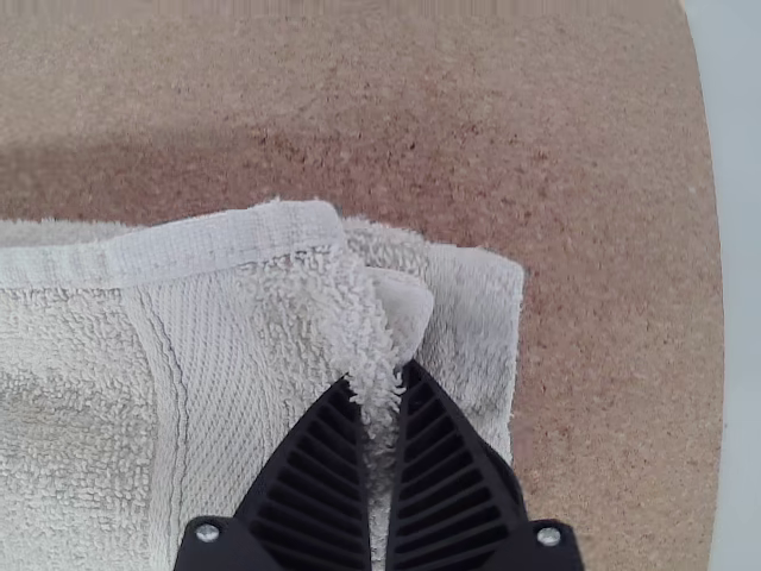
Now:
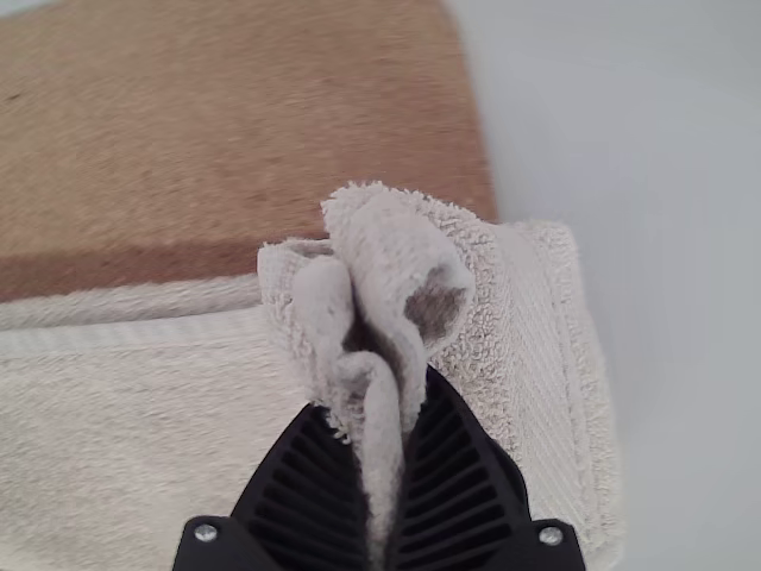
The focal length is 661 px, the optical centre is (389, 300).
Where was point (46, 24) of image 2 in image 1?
out of view
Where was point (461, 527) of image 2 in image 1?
on the gripper
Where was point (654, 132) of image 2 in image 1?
out of view
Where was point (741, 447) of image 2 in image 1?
out of view
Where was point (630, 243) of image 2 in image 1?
out of view
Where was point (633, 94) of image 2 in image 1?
out of view
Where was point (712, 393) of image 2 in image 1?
out of view
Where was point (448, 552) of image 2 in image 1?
on the gripper
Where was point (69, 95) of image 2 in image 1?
out of view
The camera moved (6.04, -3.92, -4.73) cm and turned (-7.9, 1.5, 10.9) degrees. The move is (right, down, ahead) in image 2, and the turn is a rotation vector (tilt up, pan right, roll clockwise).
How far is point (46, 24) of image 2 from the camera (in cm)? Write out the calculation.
Match in image 1: out of view, so can't triangulate
Depth ~ 20.9 cm
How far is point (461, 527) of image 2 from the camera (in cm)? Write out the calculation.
Match in image 1: it moves with the camera, so can't triangulate
Depth ~ 10.2 cm
